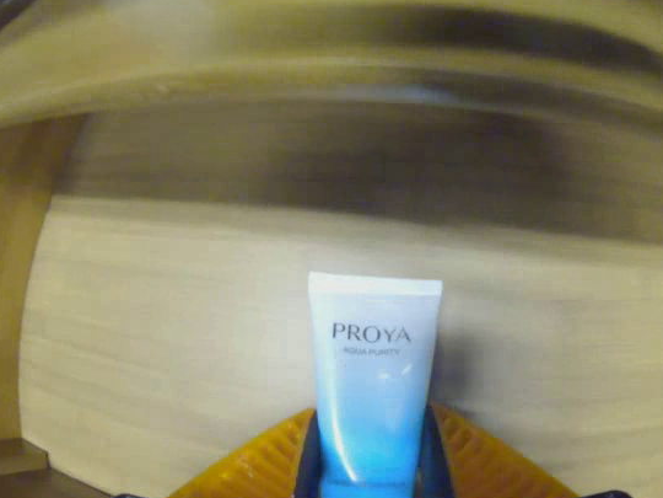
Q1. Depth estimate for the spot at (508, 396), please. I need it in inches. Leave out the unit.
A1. 6.0

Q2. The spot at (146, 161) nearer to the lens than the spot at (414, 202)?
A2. No.

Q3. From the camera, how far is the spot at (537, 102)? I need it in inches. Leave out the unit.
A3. 2.8

